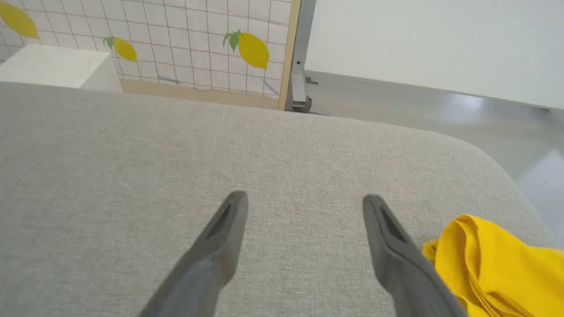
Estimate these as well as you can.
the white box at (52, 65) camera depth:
73.8 centimetres
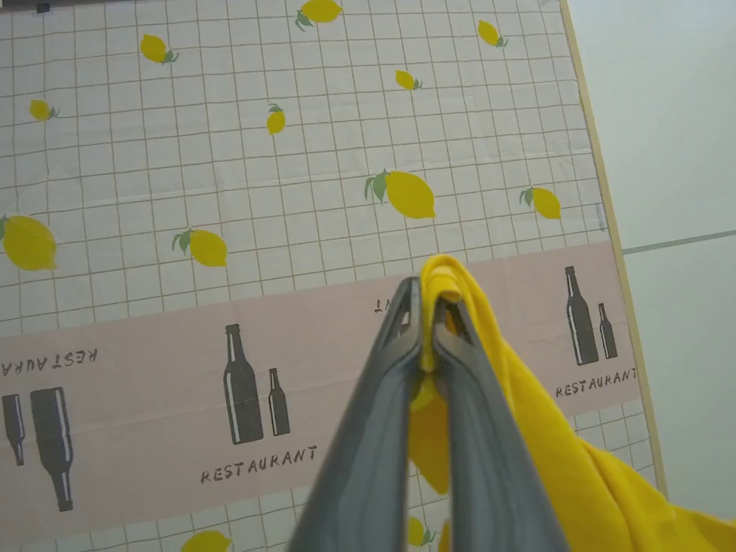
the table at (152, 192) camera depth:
63.7 centimetres
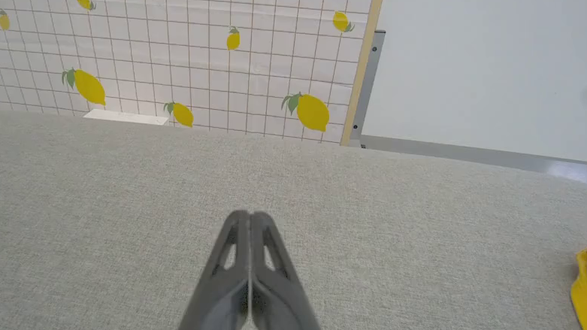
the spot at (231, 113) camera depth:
94.8 centimetres
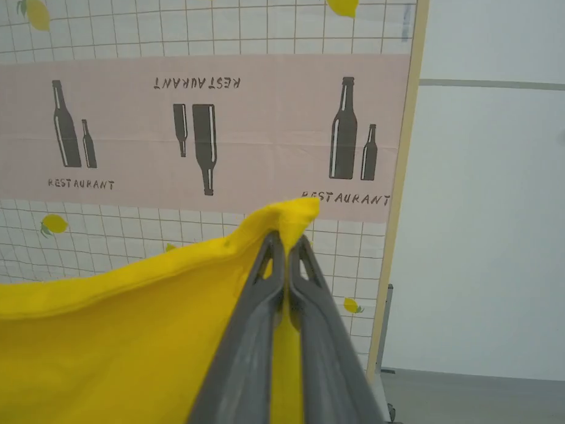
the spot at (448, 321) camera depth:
85.5 centimetres
